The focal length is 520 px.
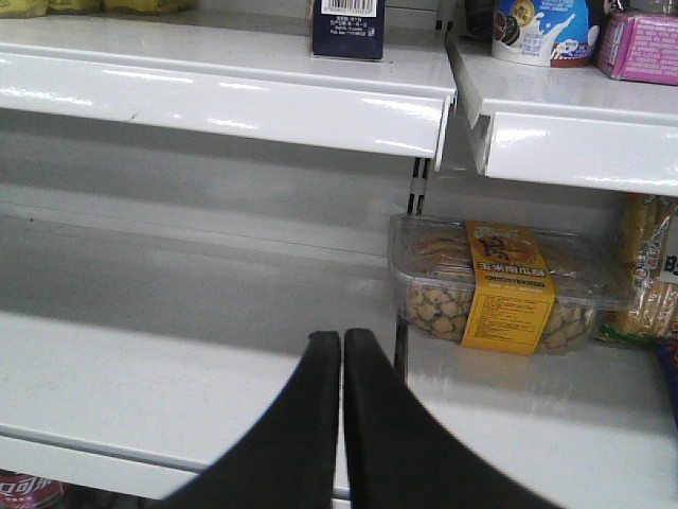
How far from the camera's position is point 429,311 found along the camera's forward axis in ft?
1.78

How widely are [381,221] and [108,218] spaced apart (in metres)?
0.38

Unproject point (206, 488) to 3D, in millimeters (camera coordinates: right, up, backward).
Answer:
(-16, -29, -62)

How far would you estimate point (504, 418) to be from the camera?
0.47 meters

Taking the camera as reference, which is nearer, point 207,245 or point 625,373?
point 625,373

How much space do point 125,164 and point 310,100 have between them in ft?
1.66

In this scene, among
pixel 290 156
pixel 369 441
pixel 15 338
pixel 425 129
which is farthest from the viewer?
pixel 290 156

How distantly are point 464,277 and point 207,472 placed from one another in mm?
464

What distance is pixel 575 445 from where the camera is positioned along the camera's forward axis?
44.6 centimetres

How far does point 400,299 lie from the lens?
22.04 inches

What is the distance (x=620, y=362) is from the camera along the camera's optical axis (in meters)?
0.55

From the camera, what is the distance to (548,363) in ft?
1.77

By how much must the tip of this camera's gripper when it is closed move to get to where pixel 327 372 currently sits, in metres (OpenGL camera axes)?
(-0.003, 0.006, 0.026)

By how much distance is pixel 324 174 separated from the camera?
2.124 ft

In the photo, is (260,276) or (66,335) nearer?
(66,335)

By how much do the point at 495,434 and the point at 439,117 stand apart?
0.31 meters

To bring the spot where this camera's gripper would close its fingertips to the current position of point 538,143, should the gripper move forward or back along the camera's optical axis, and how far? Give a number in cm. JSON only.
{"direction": "forward", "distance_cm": 10.8}

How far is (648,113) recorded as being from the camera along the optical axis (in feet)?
0.75

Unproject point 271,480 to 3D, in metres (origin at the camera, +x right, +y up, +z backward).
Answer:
(-0.008, -0.029, -0.063)

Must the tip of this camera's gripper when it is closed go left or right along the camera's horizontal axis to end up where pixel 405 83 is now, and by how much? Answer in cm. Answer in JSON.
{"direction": "right", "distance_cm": 3.2}

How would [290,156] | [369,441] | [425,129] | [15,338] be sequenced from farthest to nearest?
[290,156] → [15,338] → [425,129] → [369,441]

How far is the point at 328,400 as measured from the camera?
0.284 ft

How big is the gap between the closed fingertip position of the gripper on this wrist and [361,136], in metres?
0.16

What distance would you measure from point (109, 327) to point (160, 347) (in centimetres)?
6.8

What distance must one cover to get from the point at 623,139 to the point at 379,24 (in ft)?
0.49

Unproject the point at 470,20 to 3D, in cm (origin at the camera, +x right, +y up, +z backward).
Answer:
(11.4, 19.3, -46.5)
